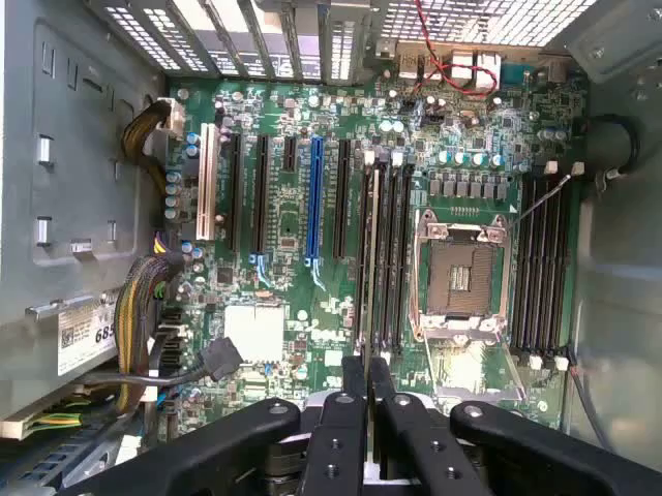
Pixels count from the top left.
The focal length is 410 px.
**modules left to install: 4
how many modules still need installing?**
4 modules

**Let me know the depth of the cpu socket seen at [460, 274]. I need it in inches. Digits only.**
12.4

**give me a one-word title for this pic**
Motherboard

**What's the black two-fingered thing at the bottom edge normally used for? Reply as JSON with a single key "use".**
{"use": "gripping and moving objects"}

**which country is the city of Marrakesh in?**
Morocco

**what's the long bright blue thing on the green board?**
an expansion card slot

